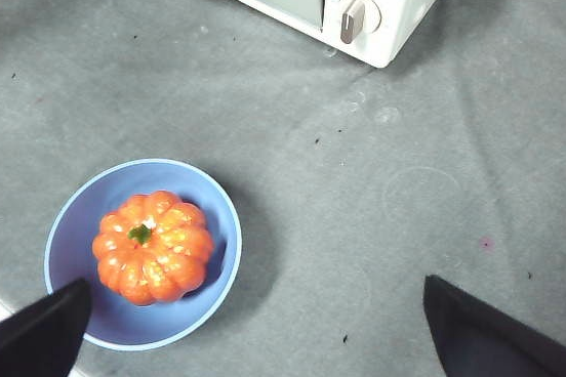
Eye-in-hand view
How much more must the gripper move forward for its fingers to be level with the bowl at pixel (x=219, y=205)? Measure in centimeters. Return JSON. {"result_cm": 21.0}
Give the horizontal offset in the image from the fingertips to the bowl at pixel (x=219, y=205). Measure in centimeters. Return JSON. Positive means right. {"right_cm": -2.8}
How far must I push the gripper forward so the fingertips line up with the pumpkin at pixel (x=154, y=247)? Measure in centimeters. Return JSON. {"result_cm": 17.2}
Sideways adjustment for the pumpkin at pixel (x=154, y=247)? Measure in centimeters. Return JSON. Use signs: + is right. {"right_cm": -7.1}
